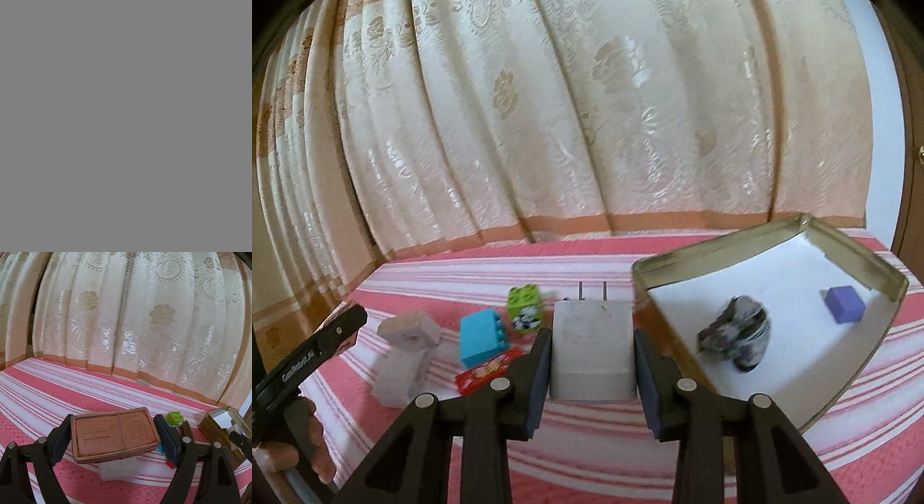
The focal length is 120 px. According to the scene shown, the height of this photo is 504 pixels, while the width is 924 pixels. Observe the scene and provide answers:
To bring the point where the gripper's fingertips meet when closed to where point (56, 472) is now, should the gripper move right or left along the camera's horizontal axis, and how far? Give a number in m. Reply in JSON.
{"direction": "left", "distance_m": 0.078}

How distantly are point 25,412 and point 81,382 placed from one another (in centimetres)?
19.4

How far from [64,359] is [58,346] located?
0.06 metres

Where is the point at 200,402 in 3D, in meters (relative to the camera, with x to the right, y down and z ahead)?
(0.328, 0.100, 0.436)

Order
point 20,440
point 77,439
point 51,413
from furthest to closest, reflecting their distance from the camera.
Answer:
point 51,413, point 20,440, point 77,439

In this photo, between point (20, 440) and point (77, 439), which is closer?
point (77, 439)

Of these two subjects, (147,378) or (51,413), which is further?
(147,378)

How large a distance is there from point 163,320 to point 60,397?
382 millimetres

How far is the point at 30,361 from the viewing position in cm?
36.7

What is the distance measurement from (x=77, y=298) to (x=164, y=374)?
413 millimetres

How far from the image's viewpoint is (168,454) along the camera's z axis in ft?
0.24

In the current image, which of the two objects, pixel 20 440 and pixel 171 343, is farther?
pixel 171 343

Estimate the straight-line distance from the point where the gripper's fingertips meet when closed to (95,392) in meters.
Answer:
0.20

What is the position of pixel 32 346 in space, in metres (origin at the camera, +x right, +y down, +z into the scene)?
(-0.417, -0.153, 0.400)

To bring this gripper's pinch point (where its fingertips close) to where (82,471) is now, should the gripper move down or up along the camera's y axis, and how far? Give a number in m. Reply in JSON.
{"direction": "down", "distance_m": 0.088}

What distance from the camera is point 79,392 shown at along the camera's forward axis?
11.41 inches

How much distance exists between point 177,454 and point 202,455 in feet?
0.07

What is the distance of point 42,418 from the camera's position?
17.6 cm

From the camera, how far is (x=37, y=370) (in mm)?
329

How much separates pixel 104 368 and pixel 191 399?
14.78 inches

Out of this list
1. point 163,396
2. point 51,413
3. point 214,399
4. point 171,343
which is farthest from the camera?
point 214,399

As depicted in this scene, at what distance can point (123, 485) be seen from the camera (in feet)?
0.37

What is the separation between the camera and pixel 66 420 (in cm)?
8.9

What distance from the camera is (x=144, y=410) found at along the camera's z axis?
0.362ft

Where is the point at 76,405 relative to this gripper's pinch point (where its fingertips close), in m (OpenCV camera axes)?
(-0.097, 0.019, 0.113)

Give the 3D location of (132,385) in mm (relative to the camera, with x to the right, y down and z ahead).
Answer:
(22, 26, 407)

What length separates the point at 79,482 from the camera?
0.334ft
